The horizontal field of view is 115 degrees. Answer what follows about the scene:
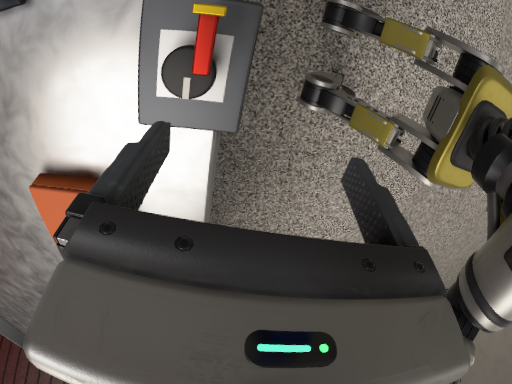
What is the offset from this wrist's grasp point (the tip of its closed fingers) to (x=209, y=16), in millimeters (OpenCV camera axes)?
(-39, -110, 9)

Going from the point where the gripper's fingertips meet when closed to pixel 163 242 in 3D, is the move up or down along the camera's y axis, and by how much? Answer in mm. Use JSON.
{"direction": "down", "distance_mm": 36}

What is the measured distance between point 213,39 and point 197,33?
0.014 m

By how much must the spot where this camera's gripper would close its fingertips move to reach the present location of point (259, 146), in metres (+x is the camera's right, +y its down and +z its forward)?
(0.015, -0.212, 1.158)

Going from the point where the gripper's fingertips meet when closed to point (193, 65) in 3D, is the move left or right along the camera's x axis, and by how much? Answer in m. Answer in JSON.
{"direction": "left", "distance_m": 0.054}

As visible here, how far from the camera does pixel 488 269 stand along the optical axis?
213mm

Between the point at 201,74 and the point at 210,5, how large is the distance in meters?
0.059

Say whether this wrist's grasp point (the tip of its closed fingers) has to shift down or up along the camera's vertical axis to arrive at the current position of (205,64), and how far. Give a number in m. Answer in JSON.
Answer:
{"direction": "up", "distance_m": 0.079}

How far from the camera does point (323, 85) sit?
2.105 feet

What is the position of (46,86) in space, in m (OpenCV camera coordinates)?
(-0.262, -0.132, 0.224)

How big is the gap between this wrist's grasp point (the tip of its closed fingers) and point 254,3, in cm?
16.3

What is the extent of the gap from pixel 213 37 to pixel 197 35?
0.013m

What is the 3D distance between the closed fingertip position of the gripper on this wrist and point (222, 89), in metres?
0.137

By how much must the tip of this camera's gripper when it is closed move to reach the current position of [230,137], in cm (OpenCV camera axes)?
(-13.2, -25.0, 110.8)

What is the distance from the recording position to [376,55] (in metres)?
1.013

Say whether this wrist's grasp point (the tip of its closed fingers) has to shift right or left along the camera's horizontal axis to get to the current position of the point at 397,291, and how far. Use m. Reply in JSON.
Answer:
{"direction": "right", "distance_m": 0.036}

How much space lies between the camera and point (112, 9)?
0.617 feet

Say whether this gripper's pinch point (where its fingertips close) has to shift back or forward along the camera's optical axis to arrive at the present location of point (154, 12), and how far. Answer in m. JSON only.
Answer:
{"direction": "forward", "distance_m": 0.039}

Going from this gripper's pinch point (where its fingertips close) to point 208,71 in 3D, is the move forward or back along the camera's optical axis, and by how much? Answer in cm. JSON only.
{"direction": "forward", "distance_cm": 4.0}

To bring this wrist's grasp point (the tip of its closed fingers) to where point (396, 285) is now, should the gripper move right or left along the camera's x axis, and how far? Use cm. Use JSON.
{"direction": "right", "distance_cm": 3.6}
